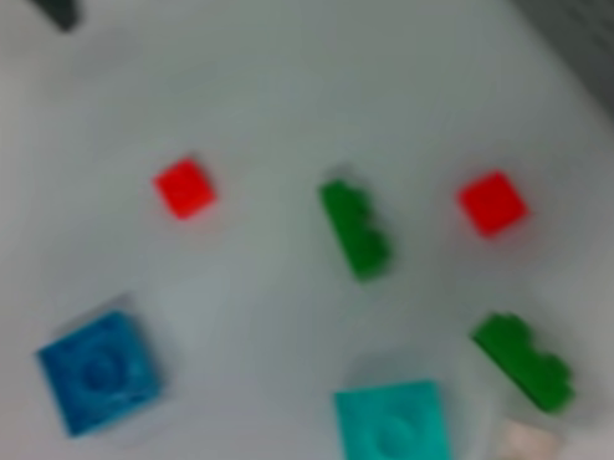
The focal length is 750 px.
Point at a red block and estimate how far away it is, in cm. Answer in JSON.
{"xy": [494, 205], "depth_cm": 24.3}
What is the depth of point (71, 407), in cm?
24.8
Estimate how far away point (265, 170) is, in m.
0.268
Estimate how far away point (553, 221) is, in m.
0.247
